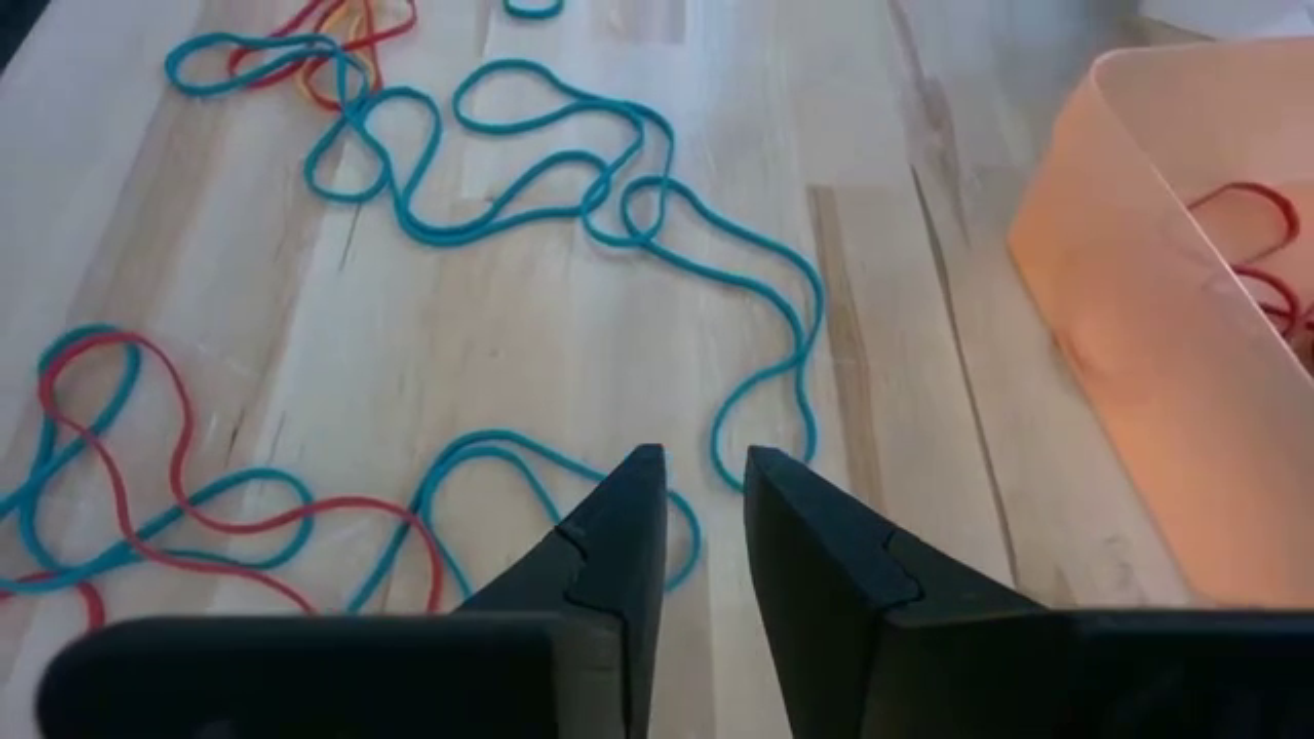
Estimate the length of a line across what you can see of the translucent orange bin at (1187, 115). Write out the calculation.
True size ≈ 14.6 cm
Edges: (1162, 48), (1162, 532)
Size in pixels = 532 - 48 = 484 px
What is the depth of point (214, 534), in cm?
18.4
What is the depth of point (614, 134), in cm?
26.4
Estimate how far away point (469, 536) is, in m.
0.188
